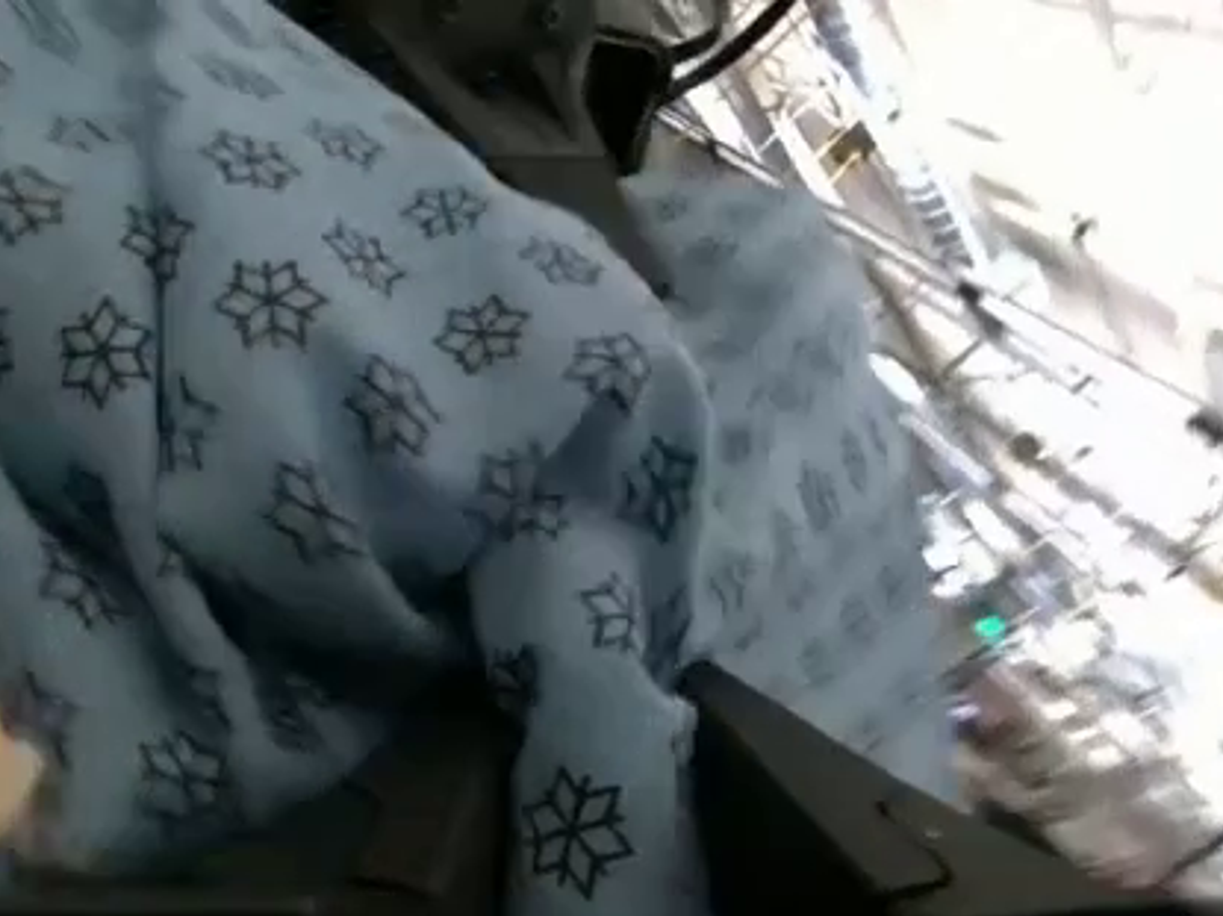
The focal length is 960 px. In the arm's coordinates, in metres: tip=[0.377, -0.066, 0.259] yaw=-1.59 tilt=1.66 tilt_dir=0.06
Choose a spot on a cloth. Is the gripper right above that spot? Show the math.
Cloth: pixel (305, 440)
Spot straight below the gripper: (581, 698)
Error right in the picture ≈ -0.042 m
Error up in the picture ≈ -0.014 m (measured in the arm's xy plane; from this camera angle, the point appears above the landing spot)
Picture right, in the arm's axes = (cos(yaw), sin(yaw)) = (cos(-1.59), sin(-1.59)) = (-0.019, -1.000)
Picture up, in the arm's axes = (-sin(yaw), cos(yaw)) = (1.000, -0.019)
Move = error right × picture right + error up × picture up = -0.042 × (-0.019, -1.000) + (-0.014) × (1.000, -0.019) = (-0.013, 0.042) m
Goal = tip + move = (0.377, -0.066) + (-0.013, 0.042) = (0.364, -0.024) m
Length of the move = √((-0.013)² + 0.042²) = 0.044 m
Lined up (within 0.02 m)? 0.044 ≥ 0.02, so no
